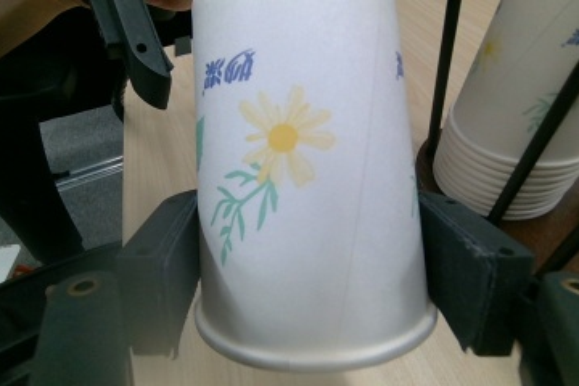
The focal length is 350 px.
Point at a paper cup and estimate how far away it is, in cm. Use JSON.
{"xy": [307, 184], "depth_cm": 6.1}
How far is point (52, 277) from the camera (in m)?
0.408
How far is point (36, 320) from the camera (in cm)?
30.6
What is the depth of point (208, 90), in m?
0.068
